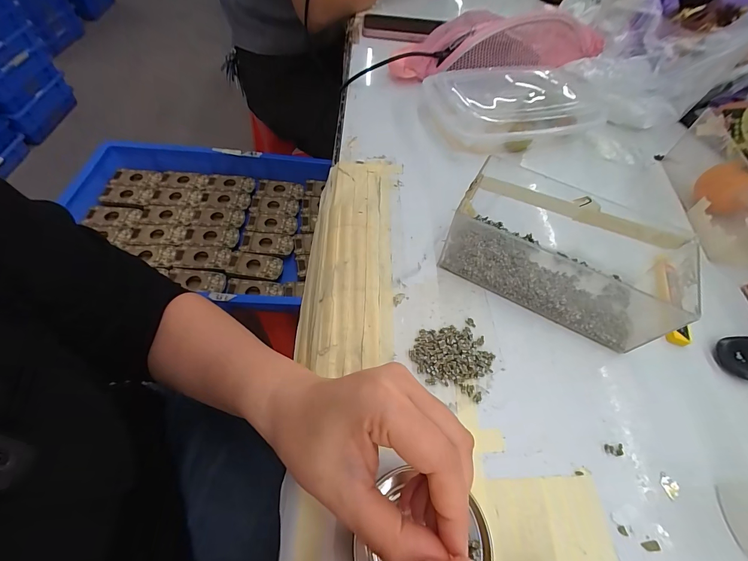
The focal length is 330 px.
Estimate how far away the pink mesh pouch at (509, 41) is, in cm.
49.7
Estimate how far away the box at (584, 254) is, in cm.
29.5
